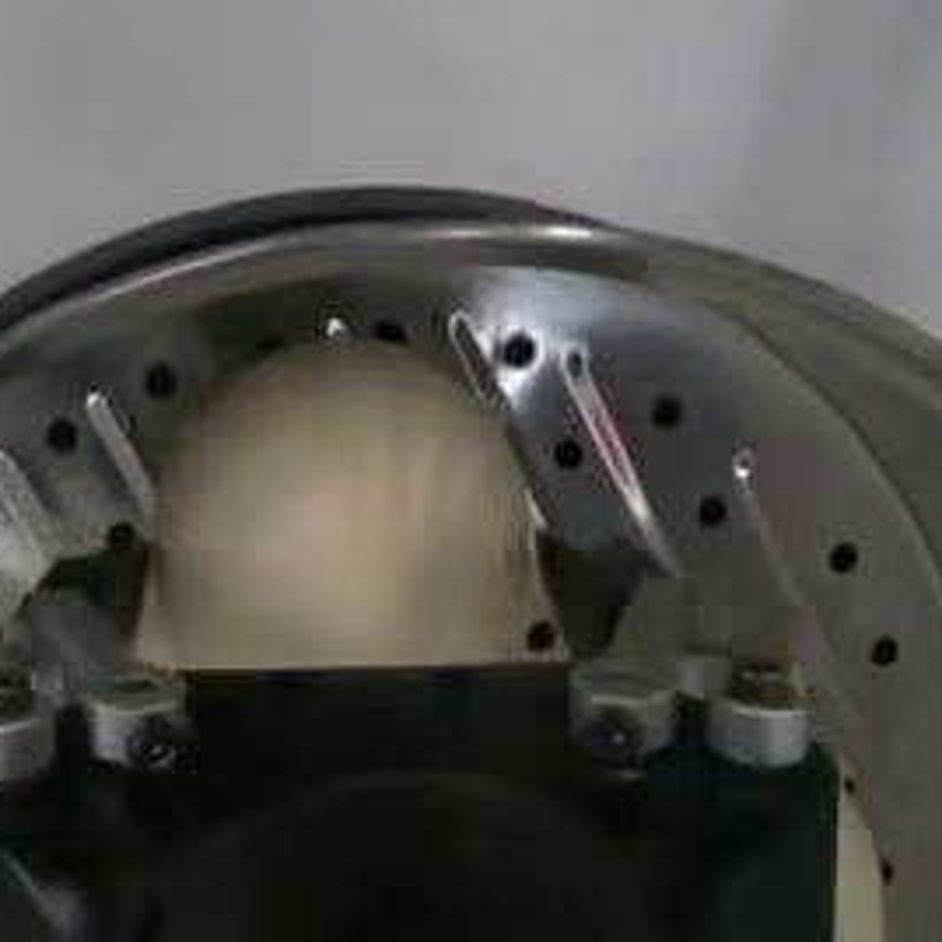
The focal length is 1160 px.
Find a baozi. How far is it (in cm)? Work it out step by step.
Location: (330, 499)
Edge pixels: (159, 499), (530, 499)
Size in pixels = 530 - 159 = 371 px
Actual size ≈ 7.8 cm
Depth = focal length × actual size / size in pixels = 1160 × 7.8 / 371 = 24.4 cm
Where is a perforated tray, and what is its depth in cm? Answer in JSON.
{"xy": [838, 604], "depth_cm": 25.6}
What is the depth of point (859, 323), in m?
0.173
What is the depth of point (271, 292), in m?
0.242
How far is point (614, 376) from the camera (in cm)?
24.4
